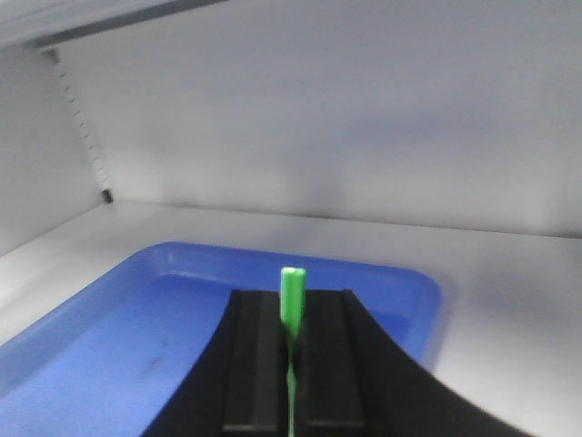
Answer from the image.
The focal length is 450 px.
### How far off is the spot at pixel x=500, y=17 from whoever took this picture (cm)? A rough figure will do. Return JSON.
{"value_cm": 37}

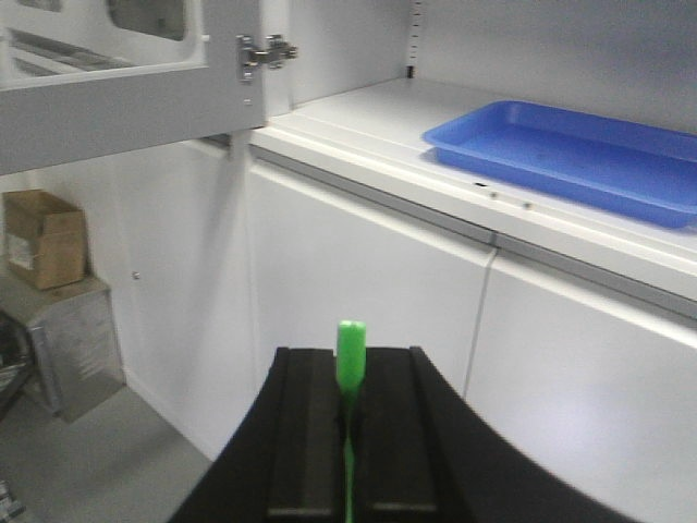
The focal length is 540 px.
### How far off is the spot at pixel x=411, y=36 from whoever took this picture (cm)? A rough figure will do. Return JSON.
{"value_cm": 108}

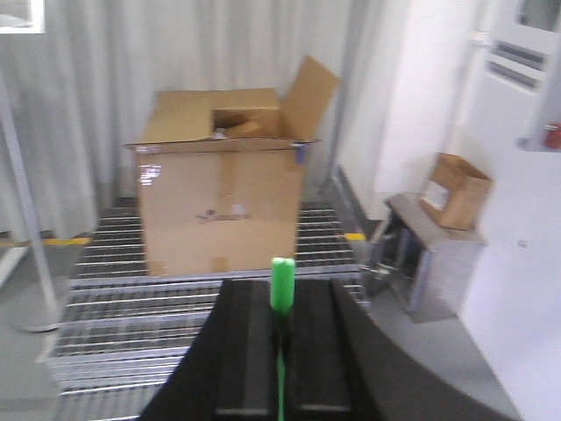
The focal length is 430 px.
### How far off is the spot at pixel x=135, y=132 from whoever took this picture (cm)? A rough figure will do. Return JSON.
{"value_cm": 186}

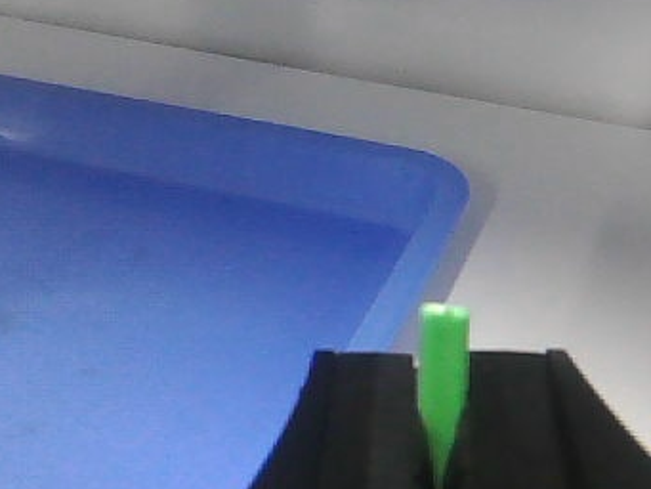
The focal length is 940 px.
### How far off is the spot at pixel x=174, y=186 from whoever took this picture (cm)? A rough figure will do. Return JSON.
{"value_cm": 46}

